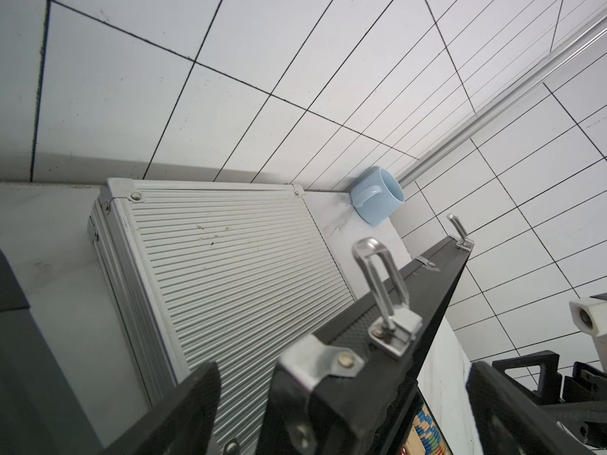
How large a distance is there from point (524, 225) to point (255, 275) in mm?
608

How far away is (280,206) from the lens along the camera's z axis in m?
0.301

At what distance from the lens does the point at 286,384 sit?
8.0cm

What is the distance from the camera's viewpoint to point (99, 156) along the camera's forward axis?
25.5cm

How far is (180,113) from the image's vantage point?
254 millimetres

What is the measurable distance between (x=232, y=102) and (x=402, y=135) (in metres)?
0.347

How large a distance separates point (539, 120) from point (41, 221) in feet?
2.557

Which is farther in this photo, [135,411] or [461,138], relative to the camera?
[461,138]

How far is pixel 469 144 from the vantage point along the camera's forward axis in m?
0.583

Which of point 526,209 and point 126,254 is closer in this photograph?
point 126,254

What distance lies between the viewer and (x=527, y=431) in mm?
58

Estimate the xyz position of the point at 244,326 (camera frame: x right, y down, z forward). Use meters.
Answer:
(-0.044, 0.071, 0.203)

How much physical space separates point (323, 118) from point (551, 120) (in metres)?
0.513

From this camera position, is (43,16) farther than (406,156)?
No

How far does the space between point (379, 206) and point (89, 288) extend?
46.3 centimetres

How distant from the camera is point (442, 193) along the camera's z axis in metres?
0.635

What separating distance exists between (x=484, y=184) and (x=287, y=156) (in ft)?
1.617

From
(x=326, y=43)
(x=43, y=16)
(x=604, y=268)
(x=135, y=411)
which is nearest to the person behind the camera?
(x=43, y=16)

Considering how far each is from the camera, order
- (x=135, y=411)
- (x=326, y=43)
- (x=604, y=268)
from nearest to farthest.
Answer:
(x=135, y=411) < (x=326, y=43) < (x=604, y=268)

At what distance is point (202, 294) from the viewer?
0.639 ft

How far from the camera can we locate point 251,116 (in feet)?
0.957

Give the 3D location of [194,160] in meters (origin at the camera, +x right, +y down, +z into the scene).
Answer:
(-0.123, -0.072, 0.310)

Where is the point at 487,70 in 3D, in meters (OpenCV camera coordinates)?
(0.325, -0.259, 0.413)
